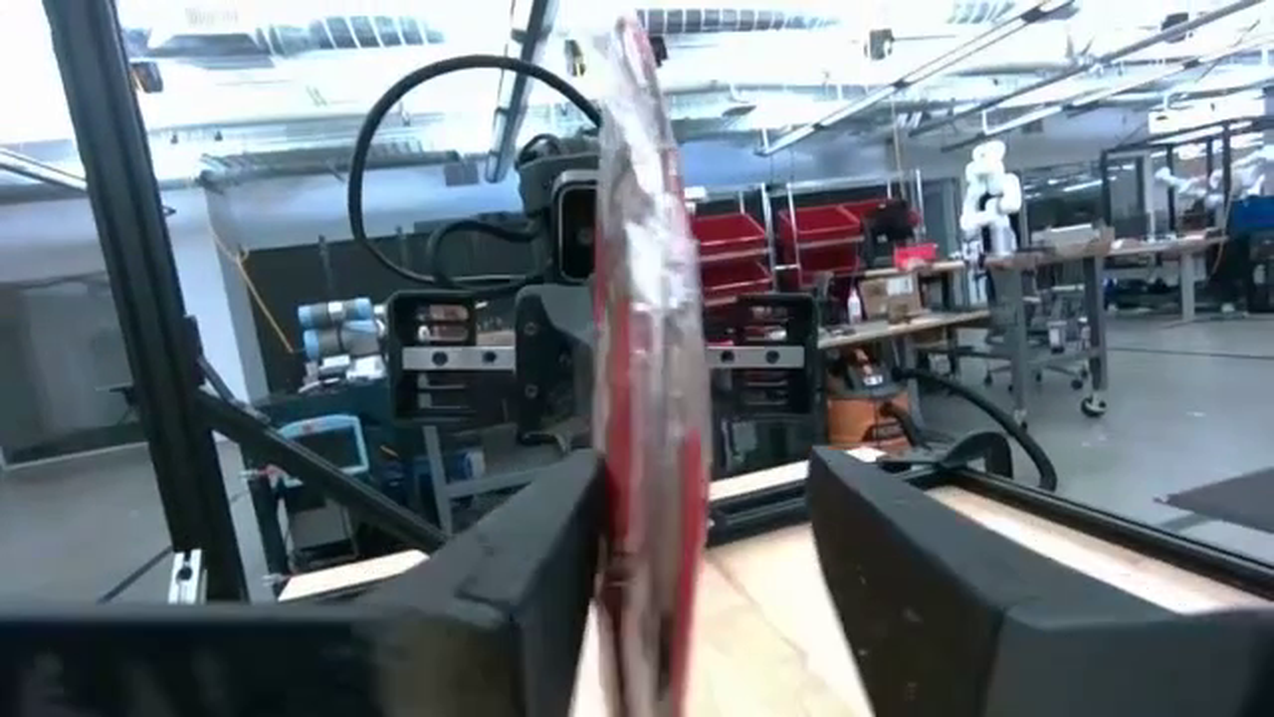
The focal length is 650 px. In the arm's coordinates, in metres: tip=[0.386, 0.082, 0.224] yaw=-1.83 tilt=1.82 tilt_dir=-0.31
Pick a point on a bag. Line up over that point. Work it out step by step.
Bag: pixel (647, 401)
Going straight down, the gripper lands at: (701, 469)
Offset right in the image ≈ -0.007 m
Offset up in the image ≈ -0.014 m (as if seen from straight overhead; perspective puts the point's pixel above the landing spot)
Image right, in the arm's axes = (cos(yaw), sin(yaw)) = (cos(-1.83), sin(-1.83)) = (-0.256, -0.967)
Image up, in the arm's axes = (-sin(yaw), cos(yaw)) = (0.967, -0.256)
Move = offset right × image right + offset up × image up = -0.007 × (-0.256, -0.967) + (-0.014) × (0.967, -0.256) = (-0.012, 0.010) m
Target = tip + move = (0.386, 0.082) + (-0.012, 0.010) = (0.374, 0.092) m
Distance to move = √((-0.012)² + 0.010²) = 0.016 m
Already lined up (within 0.02 m)? 0.016 < 0.02, so yes
